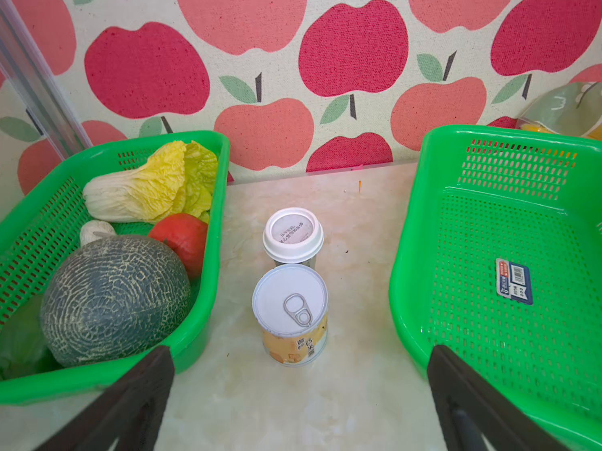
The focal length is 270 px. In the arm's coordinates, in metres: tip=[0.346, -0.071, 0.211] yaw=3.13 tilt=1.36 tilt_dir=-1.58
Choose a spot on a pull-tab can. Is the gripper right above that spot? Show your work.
Pull-tab can: pixel (291, 314)
Going straight down, the gripper lands: below the image
Error right in the image: about -0.018 m
Error up in the image: about 0.095 m
Image right, in the arm's axes = (cos(yaw), sin(yaw)) = (cos(3.13), sin(3.13)) = (-1.000, 0.012)
Image up, in the arm's axes = (-sin(yaw), cos(yaw)) = (-0.012, -1.000)
Move = error right * image right + error up * image up = -0.018 * (-1.000, 0.012) + 0.095 * (-0.012, -1.000) = (0.017, -0.095) m
Goal = tip + move = (0.346, -0.071) + (0.017, -0.095) = (0.363, -0.166) m
Distance to move = sqrt(0.017^2 + (-0.095)^2) = 0.097 m
Lined up (within 0.02 m)? 0.097 >= 0.02, so no
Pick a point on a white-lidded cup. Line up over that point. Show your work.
White-lidded cup: pixel (292, 235)
Going straight down, the gripper lands: below the image
Error right in the image: about -0.018 m
Error up in the image: about 0.178 m
Image right, in the arm's axes = (cos(yaw), sin(yaw)) = (cos(3.13), sin(3.13)) = (-1.000, 0.012)
Image up, in the arm's axes = (-sin(yaw), cos(yaw)) = (-0.012, -1.000)
Move = error right * image right + error up * image up = -0.018 * (-1.000, 0.012) + 0.178 * (-0.012, -1.000) = (0.016, -0.178) m
Goal = tip + move = (0.346, -0.071) + (0.016, -0.178) = (0.362, -0.249) m
Distance to move = sqrt(0.016^2 + (-0.178)^2) = 0.179 m
Lined up before the move (within 0.02 m)? 0.179 >= 0.02, so no
